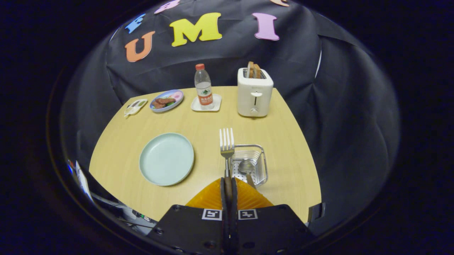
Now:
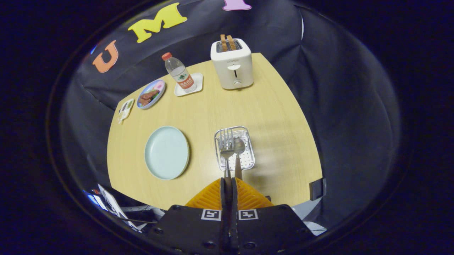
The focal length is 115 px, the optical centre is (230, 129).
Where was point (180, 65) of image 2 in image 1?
[207, 80]
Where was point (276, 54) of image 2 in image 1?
[289, 91]
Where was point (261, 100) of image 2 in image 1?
[272, 130]
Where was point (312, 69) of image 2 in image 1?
[319, 109]
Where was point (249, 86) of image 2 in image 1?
[263, 117]
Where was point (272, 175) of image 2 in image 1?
[274, 197]
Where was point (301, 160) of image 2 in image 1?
[302, 188]
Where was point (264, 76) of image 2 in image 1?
[277, 110]
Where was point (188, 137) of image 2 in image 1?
[195, 150]
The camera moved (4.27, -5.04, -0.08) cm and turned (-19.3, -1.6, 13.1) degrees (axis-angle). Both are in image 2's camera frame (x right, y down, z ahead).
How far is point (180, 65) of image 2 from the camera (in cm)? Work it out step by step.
In image 1: (207, 80)
Lens distortion: too large to triangulate
Depth ≈ 30.8 cm
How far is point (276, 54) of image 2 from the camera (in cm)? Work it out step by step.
In image 1: (289, 91)
Lens distortion: too large to triangulate
Depth ≈ 60.9 cm
